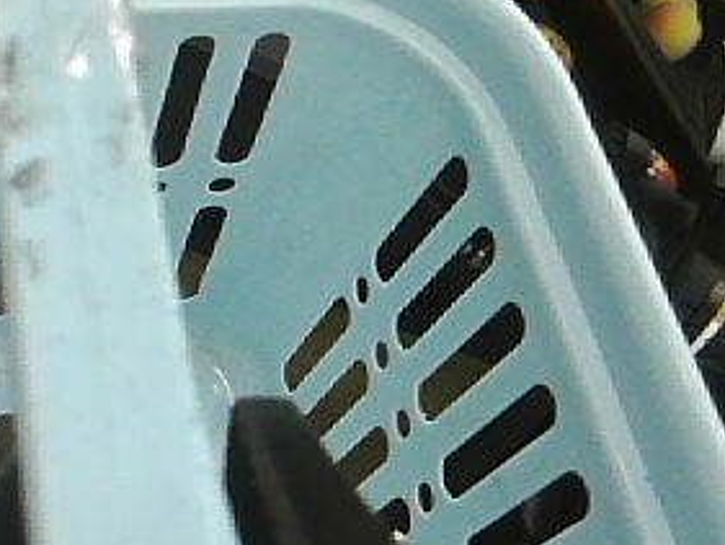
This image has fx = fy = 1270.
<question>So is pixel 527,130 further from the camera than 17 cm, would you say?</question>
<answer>yes</answer>
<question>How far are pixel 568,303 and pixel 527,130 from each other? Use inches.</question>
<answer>1.3 in</answer>
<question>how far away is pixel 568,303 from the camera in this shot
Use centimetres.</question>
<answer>23.6 cm</answer>
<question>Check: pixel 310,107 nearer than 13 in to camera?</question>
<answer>yes</answer>
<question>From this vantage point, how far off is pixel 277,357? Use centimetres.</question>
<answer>34.2 cm</answer>
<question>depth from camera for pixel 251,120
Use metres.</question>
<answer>0.309 m</answer>
